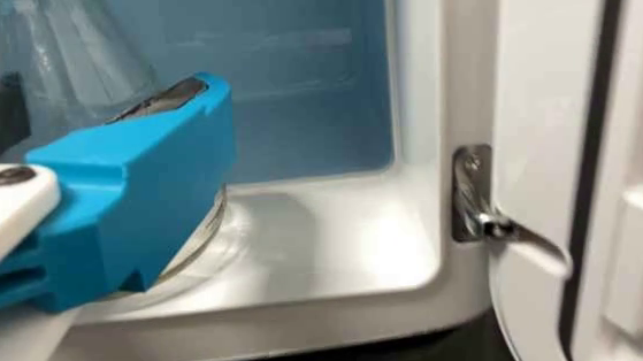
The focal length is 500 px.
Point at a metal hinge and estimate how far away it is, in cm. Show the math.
Location: (476, 220)
Edges: (484, 145), (484, 238)
Size in the image = 238 - 145 = 93 px
True size ≈ 2.6 cm
Distance from the camera = focal length · true size / size in the image = 500 · 2.6 / 93 = 14.0 cm
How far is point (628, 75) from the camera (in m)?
0.095
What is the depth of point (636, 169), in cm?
10.1
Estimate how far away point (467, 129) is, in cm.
14.3
